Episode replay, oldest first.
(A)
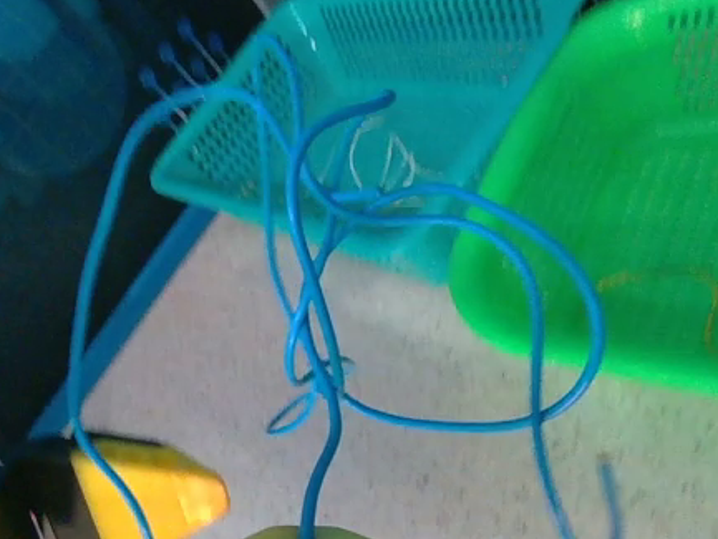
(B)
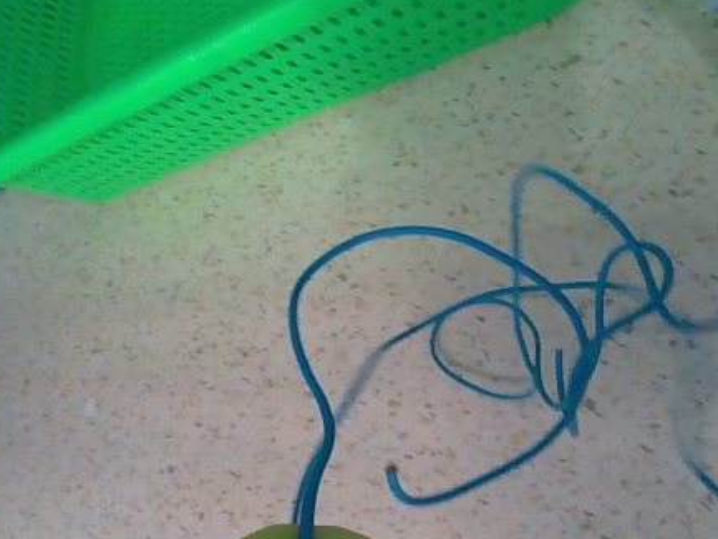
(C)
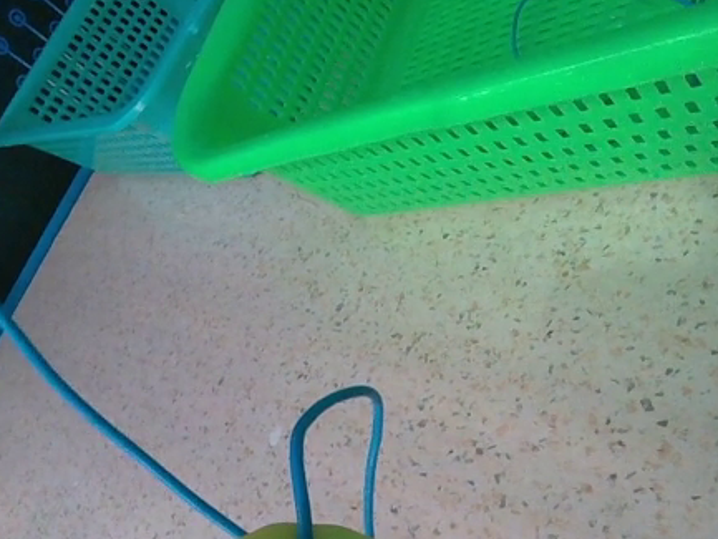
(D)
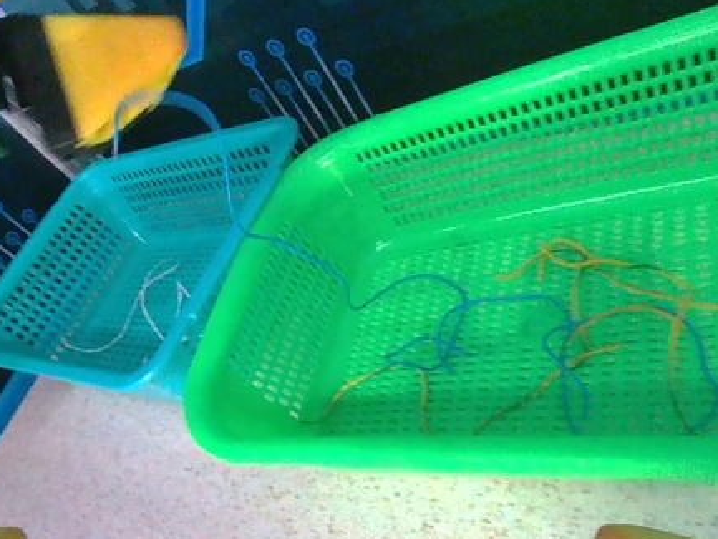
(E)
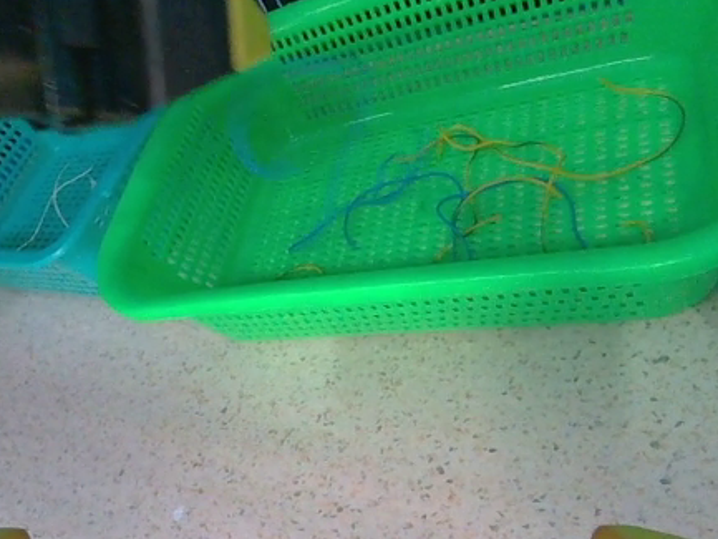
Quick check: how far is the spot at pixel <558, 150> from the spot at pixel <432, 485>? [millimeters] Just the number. 222
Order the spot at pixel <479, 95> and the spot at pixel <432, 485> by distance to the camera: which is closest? spot at pixel <432, 485>
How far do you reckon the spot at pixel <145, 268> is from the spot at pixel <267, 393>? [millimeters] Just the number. 114
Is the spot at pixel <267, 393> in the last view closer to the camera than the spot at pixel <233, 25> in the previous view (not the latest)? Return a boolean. True
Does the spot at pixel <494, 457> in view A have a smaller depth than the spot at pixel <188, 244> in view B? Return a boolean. False
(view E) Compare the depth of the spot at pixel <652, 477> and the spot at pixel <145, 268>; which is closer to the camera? spot at pixel <652, 477>
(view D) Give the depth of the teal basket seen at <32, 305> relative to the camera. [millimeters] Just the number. 667
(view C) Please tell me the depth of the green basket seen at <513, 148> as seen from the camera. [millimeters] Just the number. 226
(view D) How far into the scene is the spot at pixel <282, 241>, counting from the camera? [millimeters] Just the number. 476
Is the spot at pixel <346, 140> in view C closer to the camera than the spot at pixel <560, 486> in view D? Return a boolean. True
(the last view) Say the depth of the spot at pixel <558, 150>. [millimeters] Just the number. 422
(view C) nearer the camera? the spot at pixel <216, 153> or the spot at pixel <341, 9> spot at pixel <216, 153>
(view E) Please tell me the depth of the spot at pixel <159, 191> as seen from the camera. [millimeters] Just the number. 443
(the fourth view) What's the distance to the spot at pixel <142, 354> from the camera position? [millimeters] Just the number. 614
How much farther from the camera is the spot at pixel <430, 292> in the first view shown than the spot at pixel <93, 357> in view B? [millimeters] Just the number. 169
